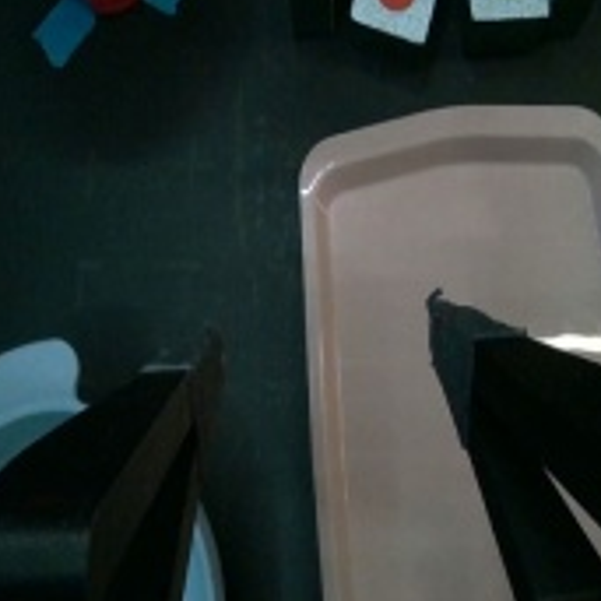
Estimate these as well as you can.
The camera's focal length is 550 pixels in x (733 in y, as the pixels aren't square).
### Distance between pixel (251, 177) and pixel (216, 518) please
I need it in cm.
It comes to 11.8cm.

### what depth is pixel (251, 177) at
I need it in cm.
26.6cm from the camera.

### Taking 50cm as the threshold, is pixel (216, 518) beyond it from the camera? True or false?
false

### Judging from the image, how far is pixel (110, 339) from pixel (131, 163) in cm?
Straight line: 6.6cm.

### How far does pixel (441, 173) lie from the point of view of this shot in cm?
It's roughly 25.7cm from the lens.

